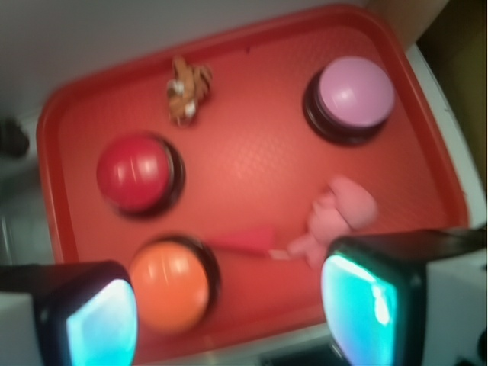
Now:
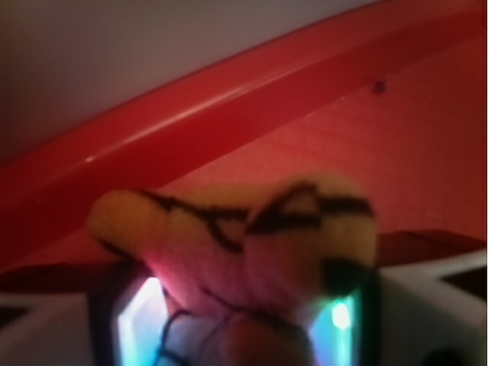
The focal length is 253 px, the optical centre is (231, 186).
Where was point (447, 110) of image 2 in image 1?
[274, 61]
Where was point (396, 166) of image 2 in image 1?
[247, 74]
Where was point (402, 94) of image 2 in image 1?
[258, 55]
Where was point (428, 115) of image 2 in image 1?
[265, 62]
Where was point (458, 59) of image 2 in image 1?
[290, 45]
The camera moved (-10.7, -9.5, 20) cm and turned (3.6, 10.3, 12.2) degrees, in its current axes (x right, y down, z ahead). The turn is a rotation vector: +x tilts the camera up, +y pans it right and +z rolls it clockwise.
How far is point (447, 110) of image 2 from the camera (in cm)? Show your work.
Same point in image 1: (274, 61)
Lens distortion: too large to triangulate
Depth ~ 8.2 cm
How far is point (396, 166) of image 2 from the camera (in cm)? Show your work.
Same point in image 1: (247, 74)
Lens distortion: too large to triangulate
Depth ~ 7.5 cm
